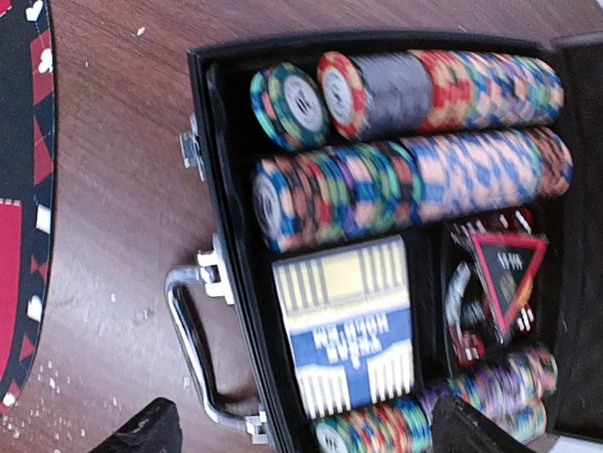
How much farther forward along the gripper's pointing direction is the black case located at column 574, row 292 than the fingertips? approximately 8.1 centimetres
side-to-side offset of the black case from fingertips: 17.9 centimetres to the right
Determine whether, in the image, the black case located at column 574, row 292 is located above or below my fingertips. above
